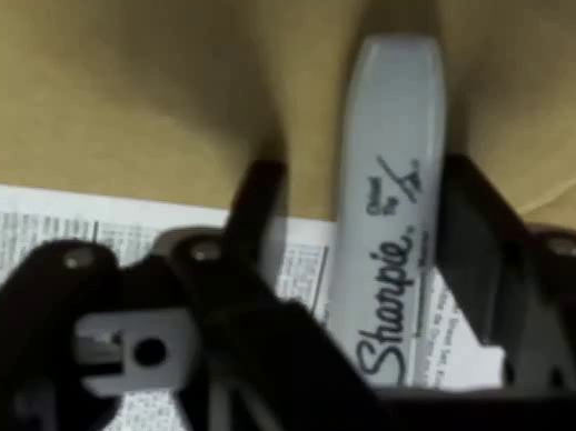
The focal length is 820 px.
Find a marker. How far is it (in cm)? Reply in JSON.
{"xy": [394, 120], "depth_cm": 14.9}
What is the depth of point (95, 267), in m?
0.12
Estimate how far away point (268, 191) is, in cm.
14.7
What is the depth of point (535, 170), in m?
0.17
